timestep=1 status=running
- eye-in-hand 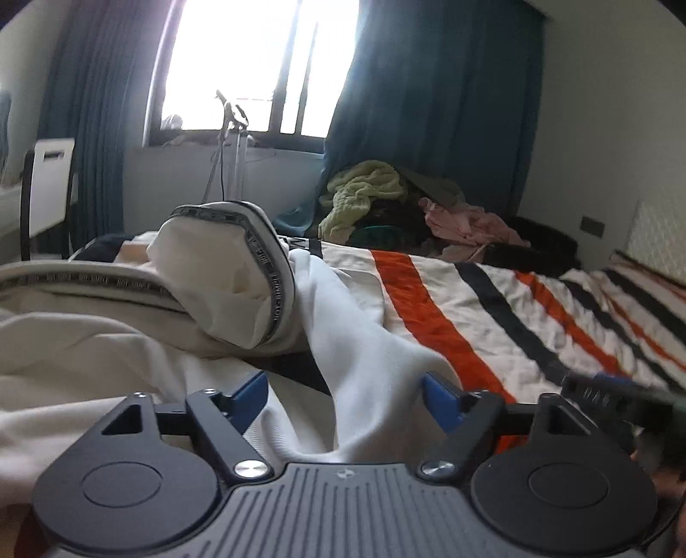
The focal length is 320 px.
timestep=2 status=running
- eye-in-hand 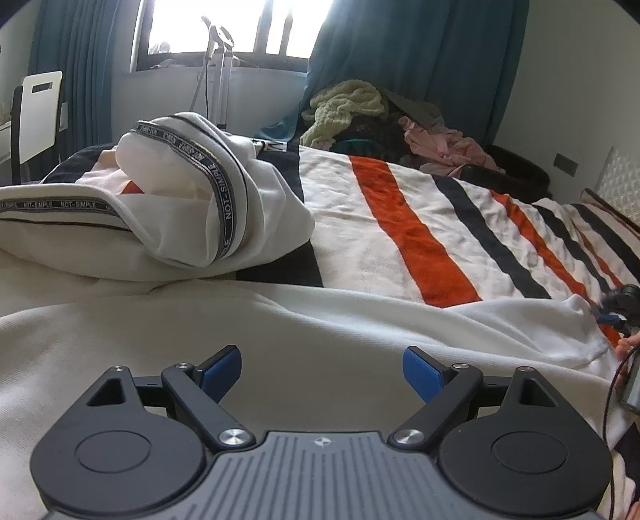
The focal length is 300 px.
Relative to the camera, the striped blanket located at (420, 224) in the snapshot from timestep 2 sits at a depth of 0.49 m.
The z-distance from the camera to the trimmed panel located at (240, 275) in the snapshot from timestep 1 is 0.29 m.
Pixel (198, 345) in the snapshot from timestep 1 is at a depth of 0.27 m.
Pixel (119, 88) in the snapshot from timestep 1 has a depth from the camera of 1.13 m.
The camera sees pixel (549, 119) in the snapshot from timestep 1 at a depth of 1.63 m.
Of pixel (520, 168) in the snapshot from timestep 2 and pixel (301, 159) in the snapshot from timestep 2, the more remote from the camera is pixel (520, 168) in the snapshot from timestep 2.
